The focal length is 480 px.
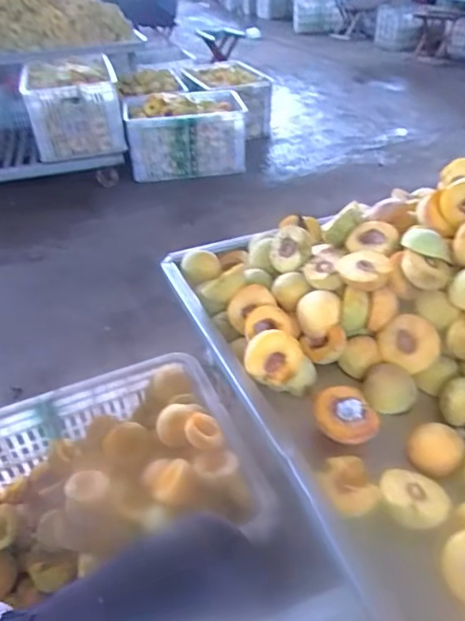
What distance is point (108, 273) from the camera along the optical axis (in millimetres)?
1535

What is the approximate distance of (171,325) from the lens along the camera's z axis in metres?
1.39

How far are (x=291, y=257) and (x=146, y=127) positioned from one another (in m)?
1.36

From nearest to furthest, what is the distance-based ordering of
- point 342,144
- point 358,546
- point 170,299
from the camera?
point 358,546
point 170,299
point 342,144

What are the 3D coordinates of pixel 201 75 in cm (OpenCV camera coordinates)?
(-15.4, -116.6, 238.3)

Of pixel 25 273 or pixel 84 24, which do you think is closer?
pixel 25 273

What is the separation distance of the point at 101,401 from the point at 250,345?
386 mm

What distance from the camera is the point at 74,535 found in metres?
0.71

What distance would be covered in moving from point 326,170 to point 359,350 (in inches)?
69.51

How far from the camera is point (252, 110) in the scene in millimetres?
2399

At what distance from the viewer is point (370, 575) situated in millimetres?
463

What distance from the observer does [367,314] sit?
2.174 feet

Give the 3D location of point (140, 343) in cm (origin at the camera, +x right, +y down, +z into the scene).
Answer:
(-25.7, 9.2, 135.0)

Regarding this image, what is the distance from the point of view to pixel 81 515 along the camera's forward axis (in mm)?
713

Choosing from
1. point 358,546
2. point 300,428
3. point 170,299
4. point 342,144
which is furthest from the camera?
point 342,144

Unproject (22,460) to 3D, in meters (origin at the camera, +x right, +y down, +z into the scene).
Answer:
(-0.368, 0.263, 0.844)

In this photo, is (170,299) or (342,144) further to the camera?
(342,144)

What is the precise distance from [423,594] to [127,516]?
0.42 meters

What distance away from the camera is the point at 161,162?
2.04m

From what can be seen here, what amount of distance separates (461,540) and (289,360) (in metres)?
0.26

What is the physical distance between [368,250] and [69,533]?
1.963 feet

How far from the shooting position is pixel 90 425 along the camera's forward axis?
34.16 inches

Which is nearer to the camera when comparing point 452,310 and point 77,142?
point 452,310
